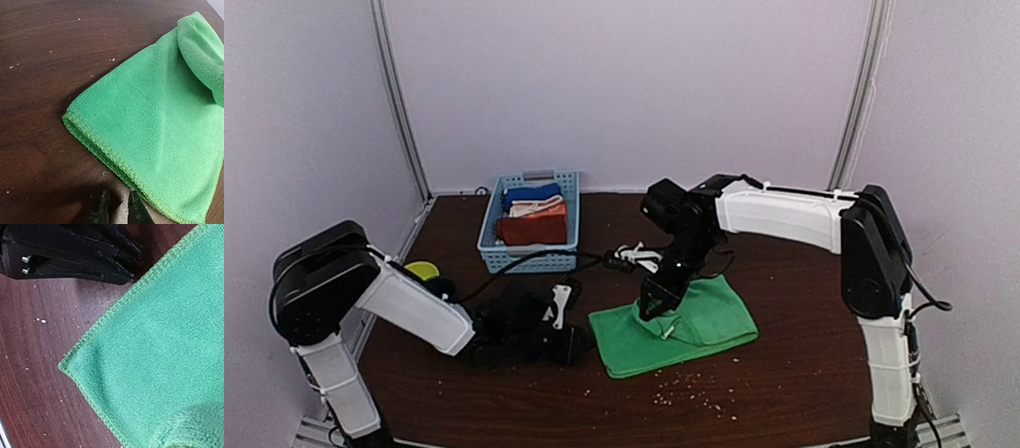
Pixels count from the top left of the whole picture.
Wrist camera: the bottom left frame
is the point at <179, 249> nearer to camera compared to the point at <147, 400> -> yes
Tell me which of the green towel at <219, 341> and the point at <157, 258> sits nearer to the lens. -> Should be the green towel at <219, 341>.
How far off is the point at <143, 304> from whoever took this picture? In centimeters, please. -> It's 16 centimeters away.
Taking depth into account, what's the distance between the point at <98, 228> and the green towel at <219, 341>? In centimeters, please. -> Looks like 10 centimeters.
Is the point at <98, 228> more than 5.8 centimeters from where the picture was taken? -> yes
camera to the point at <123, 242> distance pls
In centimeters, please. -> 14 centimeters from the camera.
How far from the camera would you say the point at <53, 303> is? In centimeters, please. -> Looks like 21 centimeters.
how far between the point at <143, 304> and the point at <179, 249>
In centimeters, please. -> It's about 4 centimeters.
